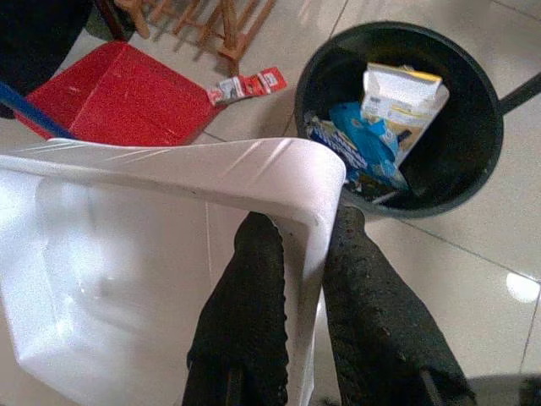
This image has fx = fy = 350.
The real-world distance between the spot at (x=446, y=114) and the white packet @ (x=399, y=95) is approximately 73 millimetres.
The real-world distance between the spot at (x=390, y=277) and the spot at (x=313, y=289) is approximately 23 millimetres.
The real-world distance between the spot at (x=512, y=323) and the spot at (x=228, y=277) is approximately 699 millimetres.
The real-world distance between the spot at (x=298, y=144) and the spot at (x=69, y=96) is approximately 594 millimetres.
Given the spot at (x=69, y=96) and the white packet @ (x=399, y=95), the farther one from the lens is the spot at (x=69, y=96).
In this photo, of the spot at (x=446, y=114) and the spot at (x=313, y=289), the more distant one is the spot at (x=446, y=114).
